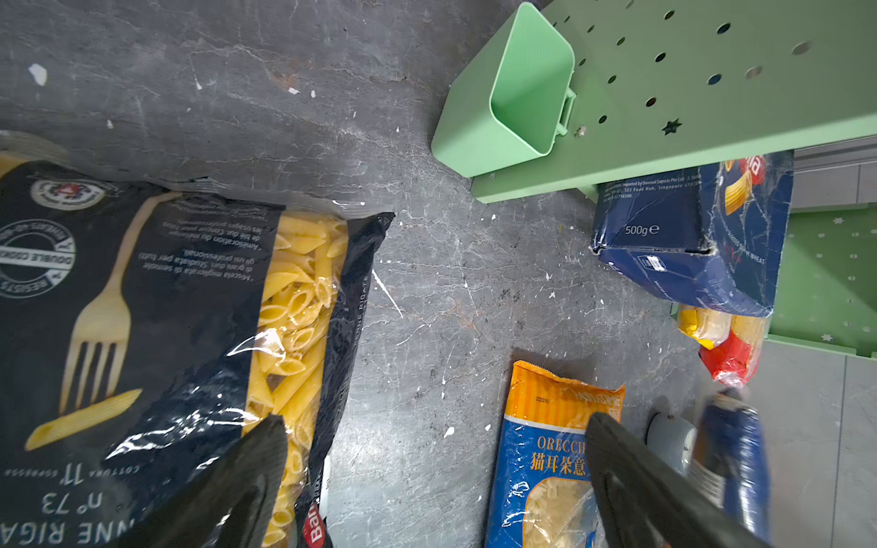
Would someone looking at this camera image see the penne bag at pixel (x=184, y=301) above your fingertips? yes
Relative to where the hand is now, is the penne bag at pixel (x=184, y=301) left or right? left
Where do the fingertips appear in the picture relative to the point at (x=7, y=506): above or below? above
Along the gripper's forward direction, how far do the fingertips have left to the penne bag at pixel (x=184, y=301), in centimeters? 5
